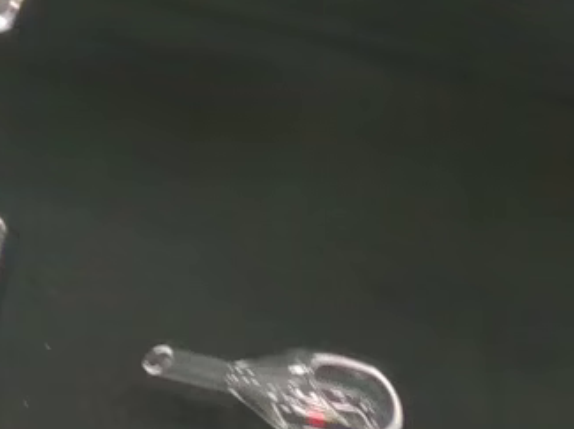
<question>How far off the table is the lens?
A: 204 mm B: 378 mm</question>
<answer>B</answer>
